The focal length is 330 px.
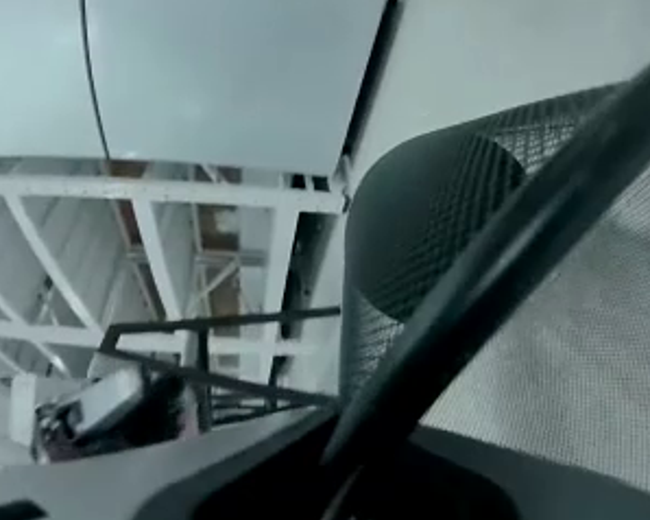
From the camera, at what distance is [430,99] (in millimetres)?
512

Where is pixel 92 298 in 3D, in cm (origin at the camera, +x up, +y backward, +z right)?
(-17.9, -136.1, -107.4)

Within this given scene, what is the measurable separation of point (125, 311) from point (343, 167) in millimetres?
1596

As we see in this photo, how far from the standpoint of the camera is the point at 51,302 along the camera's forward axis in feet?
5.119

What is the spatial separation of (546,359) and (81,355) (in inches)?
100.10

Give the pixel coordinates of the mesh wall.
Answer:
[642, 320]

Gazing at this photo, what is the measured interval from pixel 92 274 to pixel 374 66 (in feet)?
4.774

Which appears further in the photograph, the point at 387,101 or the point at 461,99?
the point at 387,101

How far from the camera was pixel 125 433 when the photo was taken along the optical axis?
234 millimetres

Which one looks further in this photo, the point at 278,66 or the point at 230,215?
the point at 230,215

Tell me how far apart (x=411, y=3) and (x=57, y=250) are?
134.9cm

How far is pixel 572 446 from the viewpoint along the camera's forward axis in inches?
8.83

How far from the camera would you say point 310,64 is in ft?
2.203

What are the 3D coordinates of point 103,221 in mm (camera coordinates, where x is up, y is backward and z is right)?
(186, -1486, -1108)

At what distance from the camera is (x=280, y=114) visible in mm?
758

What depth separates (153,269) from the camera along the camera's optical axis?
106.7 cm

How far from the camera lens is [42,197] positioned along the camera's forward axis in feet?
3.032

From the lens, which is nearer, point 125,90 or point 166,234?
point 125,90
